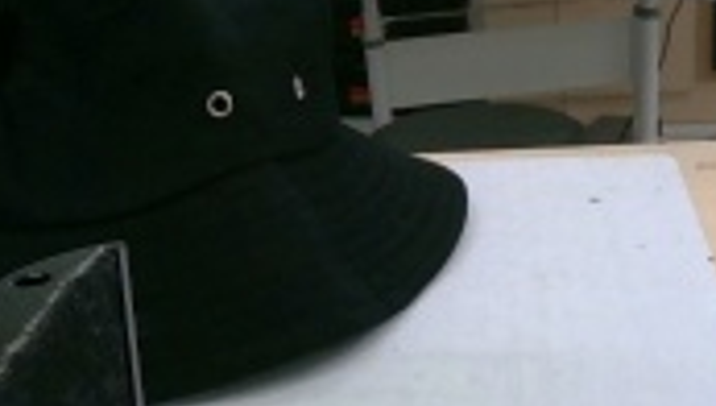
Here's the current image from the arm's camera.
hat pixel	(142, 89)
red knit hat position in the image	No red knit hat in view.
